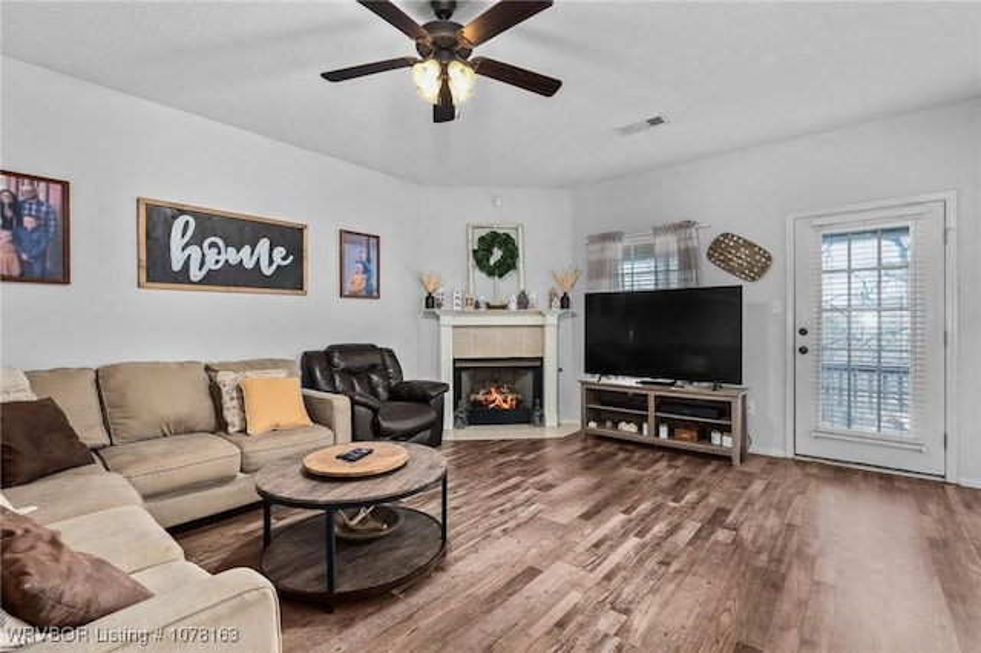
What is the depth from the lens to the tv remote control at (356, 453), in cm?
238.1
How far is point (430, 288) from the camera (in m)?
5.152
